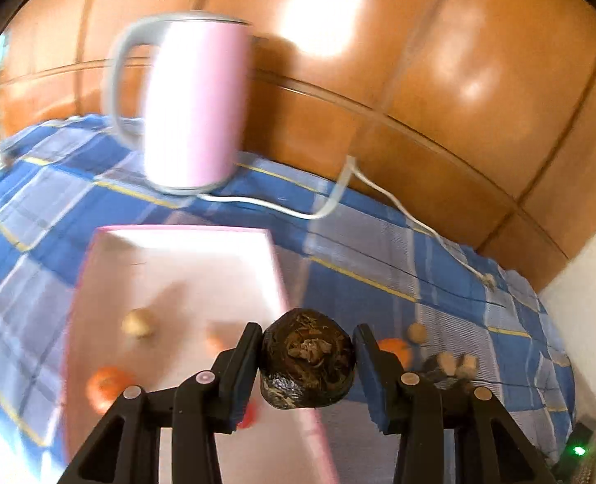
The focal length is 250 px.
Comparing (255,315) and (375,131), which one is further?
(375,131)

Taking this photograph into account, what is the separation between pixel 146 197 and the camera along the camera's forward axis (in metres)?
0.297

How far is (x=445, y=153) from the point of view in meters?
0.402

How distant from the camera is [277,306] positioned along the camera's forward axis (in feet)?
0.724

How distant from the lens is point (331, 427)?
0.172 metres

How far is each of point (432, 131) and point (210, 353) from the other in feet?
1.562

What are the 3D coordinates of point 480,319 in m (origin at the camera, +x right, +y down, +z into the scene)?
(0.322, 0.129, 0.345)

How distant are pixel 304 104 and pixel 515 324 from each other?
57.0 cm

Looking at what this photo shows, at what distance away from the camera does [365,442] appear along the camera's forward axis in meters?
0.167

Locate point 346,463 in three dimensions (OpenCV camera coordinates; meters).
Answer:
(0.039, 0.184, 0.149)

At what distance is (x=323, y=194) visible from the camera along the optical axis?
42.4 centimetres

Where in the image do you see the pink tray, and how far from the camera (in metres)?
(177, 239), 0.247 metres

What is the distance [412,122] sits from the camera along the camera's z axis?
38.3cm

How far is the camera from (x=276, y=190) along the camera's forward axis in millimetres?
390

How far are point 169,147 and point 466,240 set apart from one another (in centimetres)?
61.5

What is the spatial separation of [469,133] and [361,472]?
1.739ft

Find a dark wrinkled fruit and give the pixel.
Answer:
(307, 359)

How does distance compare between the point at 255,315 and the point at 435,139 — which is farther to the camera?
the point at 435,139

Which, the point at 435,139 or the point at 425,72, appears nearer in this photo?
the point at 425,72
